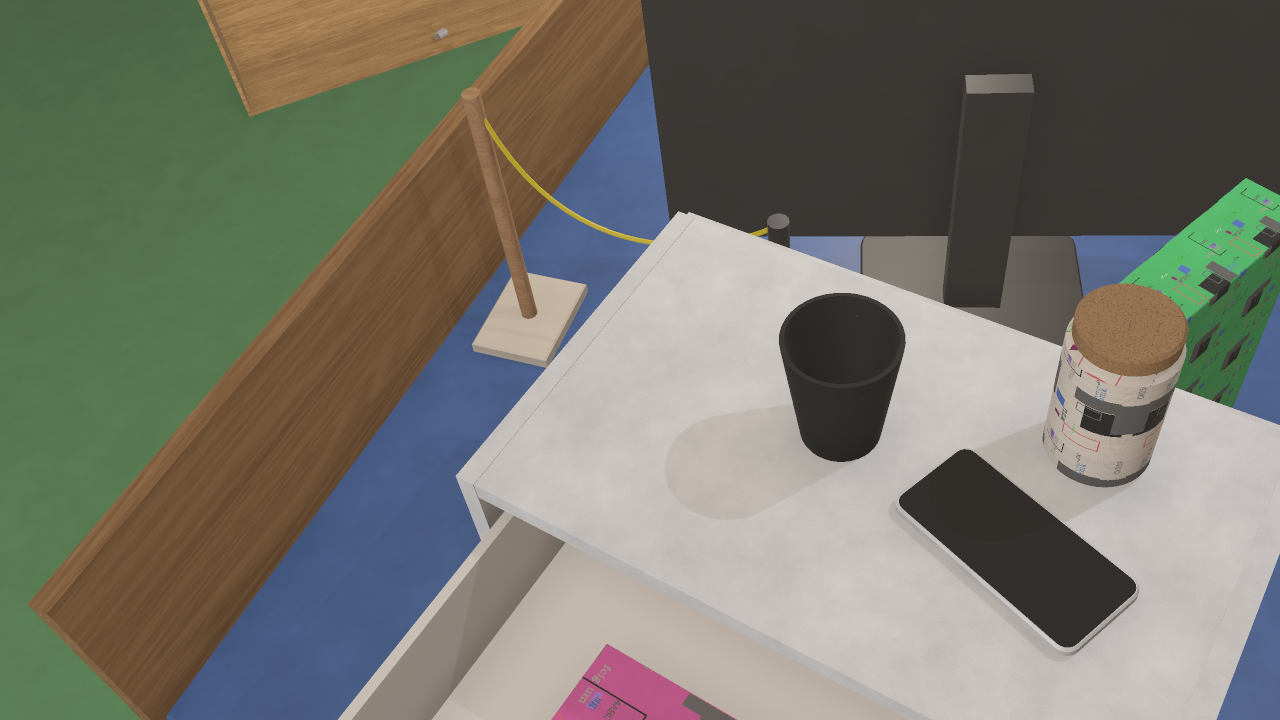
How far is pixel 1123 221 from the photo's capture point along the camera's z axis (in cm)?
118.6

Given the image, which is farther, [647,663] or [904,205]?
[904,205]

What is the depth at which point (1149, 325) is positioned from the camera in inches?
28.18

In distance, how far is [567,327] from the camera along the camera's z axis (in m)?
1.312

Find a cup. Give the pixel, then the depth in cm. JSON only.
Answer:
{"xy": [841, 355], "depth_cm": 83.5}

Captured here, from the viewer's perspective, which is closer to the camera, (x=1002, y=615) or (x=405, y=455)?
(x=1002, y=615)

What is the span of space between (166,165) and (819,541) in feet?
6.991

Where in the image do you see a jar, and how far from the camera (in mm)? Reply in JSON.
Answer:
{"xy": [1114, 384], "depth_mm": 716}

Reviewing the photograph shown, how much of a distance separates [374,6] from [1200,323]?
7.296ft

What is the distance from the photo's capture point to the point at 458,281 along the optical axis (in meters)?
1.319

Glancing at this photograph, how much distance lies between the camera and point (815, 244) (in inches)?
53.40

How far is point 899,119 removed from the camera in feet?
3.681

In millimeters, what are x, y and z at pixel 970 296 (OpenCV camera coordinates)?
(330, -63, 1249)

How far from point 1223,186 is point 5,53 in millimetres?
2712

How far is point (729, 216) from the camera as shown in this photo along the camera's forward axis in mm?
1237

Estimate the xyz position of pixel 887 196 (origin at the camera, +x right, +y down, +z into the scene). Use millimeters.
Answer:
(236, -156, 1194)

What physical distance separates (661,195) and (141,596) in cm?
71.1

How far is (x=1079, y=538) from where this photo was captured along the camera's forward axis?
0.767 m

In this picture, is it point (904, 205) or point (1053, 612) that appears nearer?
point (1053, 612)
